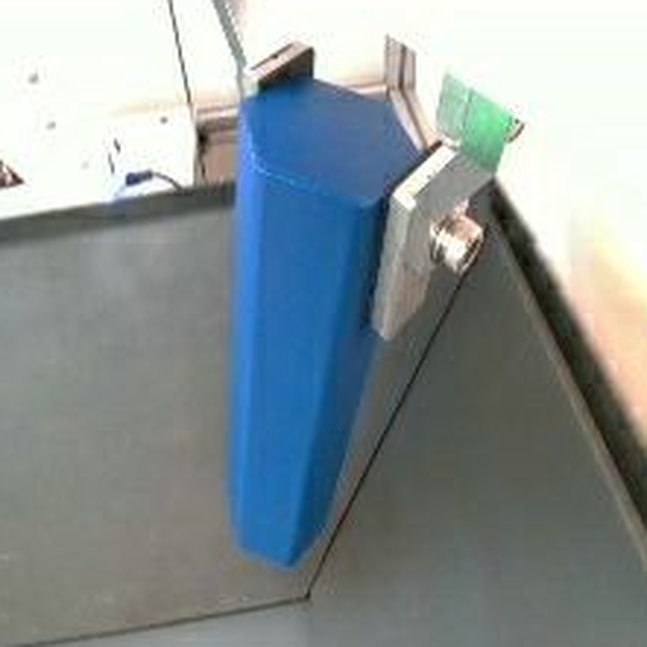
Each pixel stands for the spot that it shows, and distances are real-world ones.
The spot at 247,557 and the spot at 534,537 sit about 184 millimeters from each other.
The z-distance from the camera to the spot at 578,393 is 233 millimeters.
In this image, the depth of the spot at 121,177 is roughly 554 millimeters.
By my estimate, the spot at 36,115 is 417 millimeters from the camera.
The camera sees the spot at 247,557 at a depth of 312 millimeters.
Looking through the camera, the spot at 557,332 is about 270 millimeters away.
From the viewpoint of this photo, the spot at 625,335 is 325 millimeters away.
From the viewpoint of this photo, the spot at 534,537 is 223 millimeters away.
